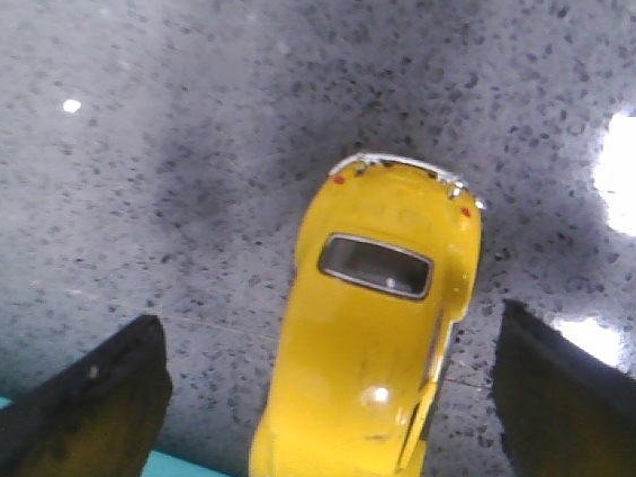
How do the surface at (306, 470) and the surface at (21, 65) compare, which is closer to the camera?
the surface at (306, 470)
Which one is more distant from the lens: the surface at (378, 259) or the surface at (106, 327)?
the surface at (106, 327)
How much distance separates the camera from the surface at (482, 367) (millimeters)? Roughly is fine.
around 114 millimetres
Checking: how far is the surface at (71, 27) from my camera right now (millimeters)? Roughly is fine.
around 163 millimetres
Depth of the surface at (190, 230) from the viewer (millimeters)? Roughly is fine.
around 166 millimetres
